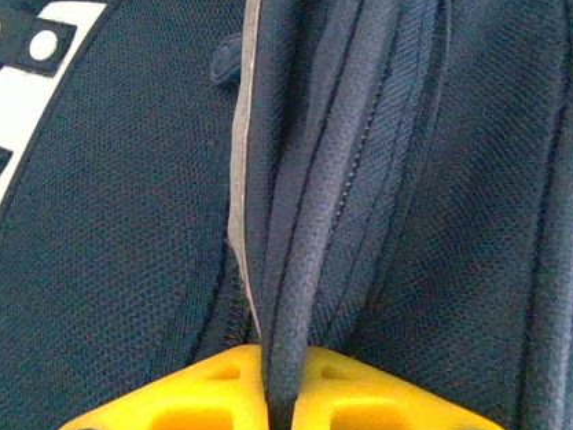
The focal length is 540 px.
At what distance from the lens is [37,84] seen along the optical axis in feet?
0.78

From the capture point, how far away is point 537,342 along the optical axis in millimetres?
82

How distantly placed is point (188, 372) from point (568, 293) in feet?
0.19

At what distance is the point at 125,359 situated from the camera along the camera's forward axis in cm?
12.6

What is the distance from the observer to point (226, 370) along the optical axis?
8.2 cm

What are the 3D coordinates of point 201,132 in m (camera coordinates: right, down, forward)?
(-0.022, -0.021, 0.138)

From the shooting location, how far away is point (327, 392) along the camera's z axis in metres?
0.07

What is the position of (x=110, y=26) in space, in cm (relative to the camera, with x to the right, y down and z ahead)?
(-5.3, -5.6, 15.7)

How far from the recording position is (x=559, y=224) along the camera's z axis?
3.36 inches

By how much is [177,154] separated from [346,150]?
0.232 feet

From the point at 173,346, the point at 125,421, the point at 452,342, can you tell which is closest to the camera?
the point at 125,421

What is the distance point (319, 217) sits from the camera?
0.248 feet

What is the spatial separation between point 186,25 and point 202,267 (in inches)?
2.70

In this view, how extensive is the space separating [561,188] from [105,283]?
10.2cm

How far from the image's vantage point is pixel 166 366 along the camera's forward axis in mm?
123

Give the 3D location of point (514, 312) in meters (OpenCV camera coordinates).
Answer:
(0.036, 0.015, 0.086)

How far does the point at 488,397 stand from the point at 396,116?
0.149 feet

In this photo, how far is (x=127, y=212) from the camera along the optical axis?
0.14 m

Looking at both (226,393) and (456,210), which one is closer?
(226,393)

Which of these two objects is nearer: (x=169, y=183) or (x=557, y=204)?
(x=557, y=204)

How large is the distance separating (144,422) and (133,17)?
0.12m

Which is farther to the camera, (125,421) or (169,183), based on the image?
(169,183)

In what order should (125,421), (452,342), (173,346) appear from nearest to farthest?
(125,421), (452,342), (173,346)
